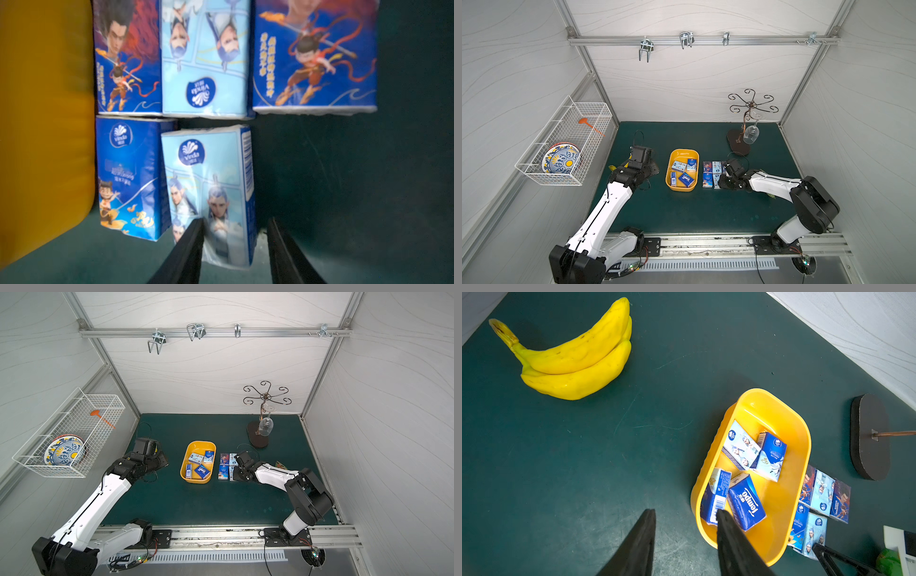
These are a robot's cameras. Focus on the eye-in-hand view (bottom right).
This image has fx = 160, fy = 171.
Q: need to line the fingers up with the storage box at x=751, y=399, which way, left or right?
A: Looks like right.
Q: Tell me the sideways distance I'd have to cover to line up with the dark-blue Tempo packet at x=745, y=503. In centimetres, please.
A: Should be 10cm right.
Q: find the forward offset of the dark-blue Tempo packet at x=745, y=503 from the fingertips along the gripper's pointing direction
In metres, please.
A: The dark-blue Tempo packet at x=745, y=503 is 0.13m ahead.
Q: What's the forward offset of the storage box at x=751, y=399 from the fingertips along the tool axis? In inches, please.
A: Something like 9in.
